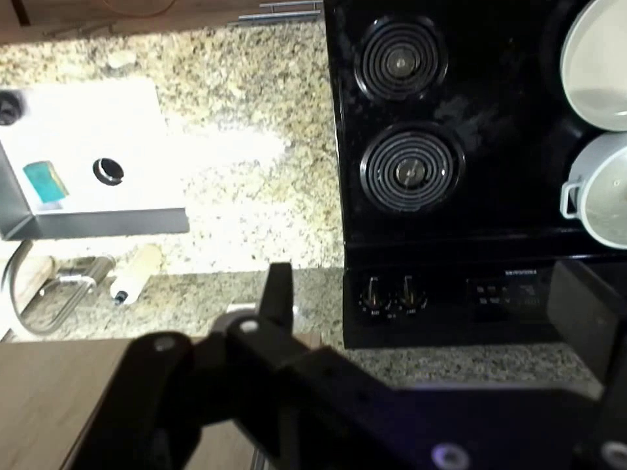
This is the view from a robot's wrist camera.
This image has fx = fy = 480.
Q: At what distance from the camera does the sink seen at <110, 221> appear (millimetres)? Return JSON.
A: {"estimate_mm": 1327}
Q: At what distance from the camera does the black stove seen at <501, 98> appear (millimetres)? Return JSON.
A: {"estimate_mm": 975}
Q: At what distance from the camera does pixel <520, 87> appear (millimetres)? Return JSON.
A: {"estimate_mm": 963}
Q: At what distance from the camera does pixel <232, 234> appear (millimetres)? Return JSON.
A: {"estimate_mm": 1241}
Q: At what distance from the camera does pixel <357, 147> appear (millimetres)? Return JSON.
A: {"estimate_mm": 1043}
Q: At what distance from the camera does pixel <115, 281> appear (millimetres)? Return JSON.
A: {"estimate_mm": 1186}
